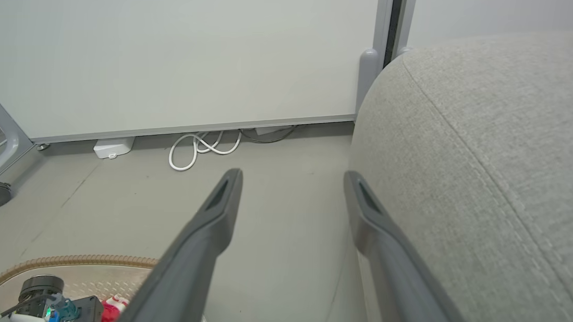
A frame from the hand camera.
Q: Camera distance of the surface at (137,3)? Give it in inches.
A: 19.5
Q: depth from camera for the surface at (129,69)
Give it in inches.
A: 23.0
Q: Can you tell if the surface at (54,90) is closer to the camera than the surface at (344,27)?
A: no
